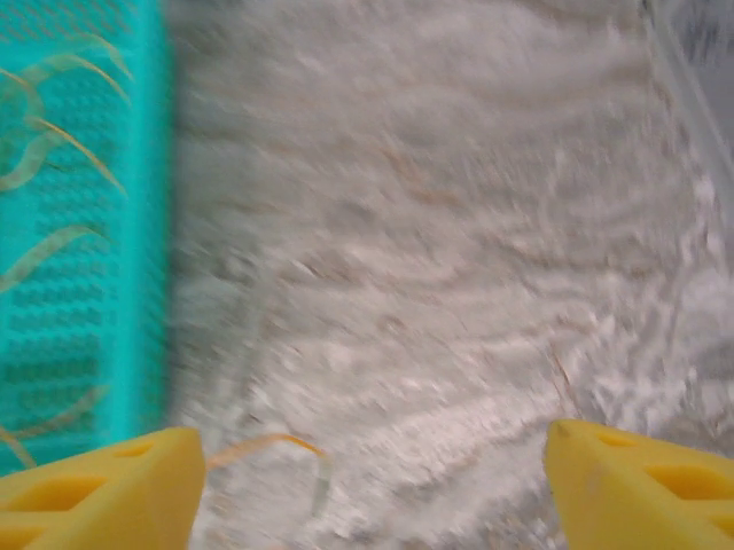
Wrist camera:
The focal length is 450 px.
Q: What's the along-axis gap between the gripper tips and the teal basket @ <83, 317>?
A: The teal basket @ <83, 317> is 6.4 inches ahead.
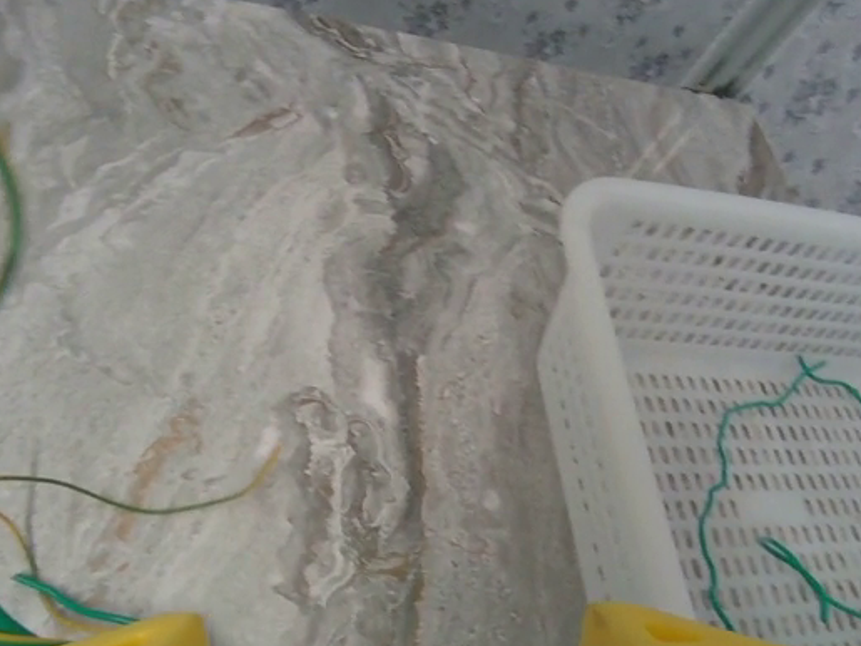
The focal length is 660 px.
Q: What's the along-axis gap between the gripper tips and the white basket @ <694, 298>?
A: The white basket @ <694, 298> is 11.2 inches ahead.
